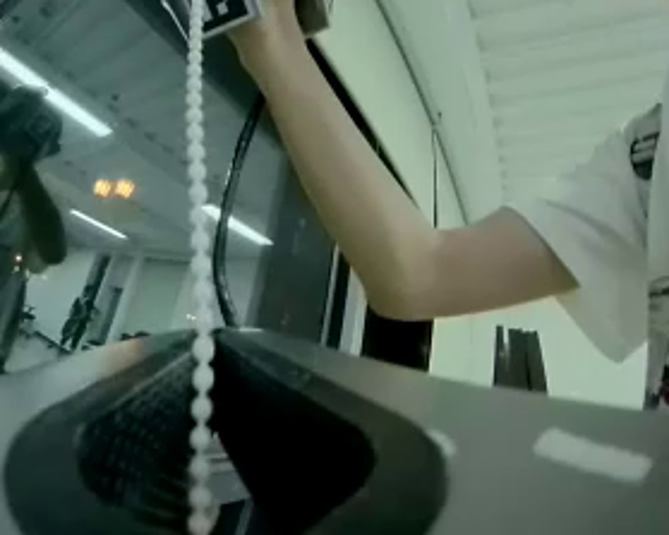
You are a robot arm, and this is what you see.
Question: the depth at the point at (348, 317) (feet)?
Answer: 2.6 ft

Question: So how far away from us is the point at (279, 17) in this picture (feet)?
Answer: 0.8 ft

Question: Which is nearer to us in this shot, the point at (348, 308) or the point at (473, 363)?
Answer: the point at (348, 308)

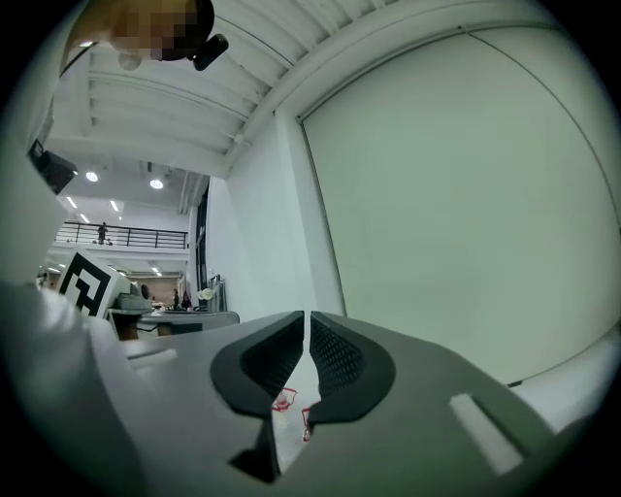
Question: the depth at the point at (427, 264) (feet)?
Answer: 1.6 ft

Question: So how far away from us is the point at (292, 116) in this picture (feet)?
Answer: 3.2 ft

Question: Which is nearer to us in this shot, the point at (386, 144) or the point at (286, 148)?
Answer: the point at (386, 144)

